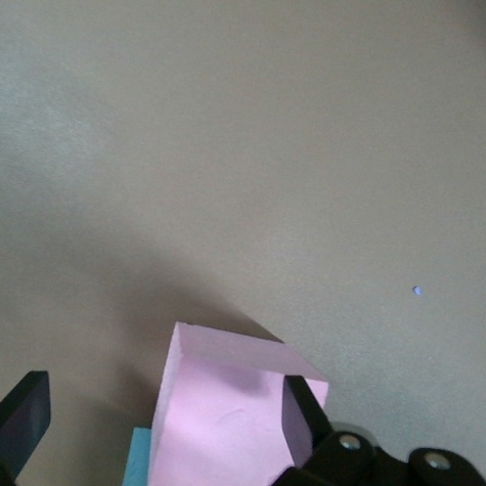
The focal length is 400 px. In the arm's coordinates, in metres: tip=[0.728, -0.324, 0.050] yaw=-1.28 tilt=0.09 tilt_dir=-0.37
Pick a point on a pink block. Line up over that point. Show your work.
Pink block: pixel (216, 425)
Spot straight below the gripper: (166, 395)
Gap right in the picture ≈ 0.020 m
Gap up in the picture ≈ -0.010 m
Picture right, in the arm's axes = (cos(yaw), sin(yaw)) = (cos(-1.28), sin(-1.28)) = (0.287, -0.958)
Picture up, in the arm's axes = (-sin(yaw), cos(yaw)) = (0.958, 0.287)
Move = gap right × picture right + gap up × picture up = 0.020 × (0.287, -0.958) + (-0.010) × (0.958, 0.287) = (-0.004, -0.022) m
Goal = tip + move = (0.728, -0.324) + (-0.004, -0.022) = (0.724, -0.346) m
Distance to move = √((-0.004)² + (-0.022)²) = 0.022 m
Lined up already (within 0.02 m)? 0.022 ≥ 0.02, so no
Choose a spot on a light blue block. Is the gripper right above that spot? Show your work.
Light blue block: pixel (141, 438)
Spot straight below the gripper: (166, 395)
Gap right in the picture ≈ -0.014 m
Gap up in the picture ≈ -0.040 m
Picture right, in the arm's axes = (cos(yaw), sin(yaw)) = (cos(-1.28), sin(-1.28)) = (0.287, -0.958)
Picture up, in the arm's axes = (-sin(yaw), cos(yaw)) = (0.958, 0.287)
Move = gap right × picture right + gap up × picture up = -0.014 × (0.287, -0.958) + (-0.040) × (0.958, 0.287) = (-0.042, 0.002) m
Goal = tip + move = (0.728, -0.324) + (-0.042, 0.002) = (0.686, -0.322) m
Distance to move = √((-0.042)² + 0.002²) = 0.042 m
Lined up (within 0.02 m)? 0.042 ≥ 0.02, so no
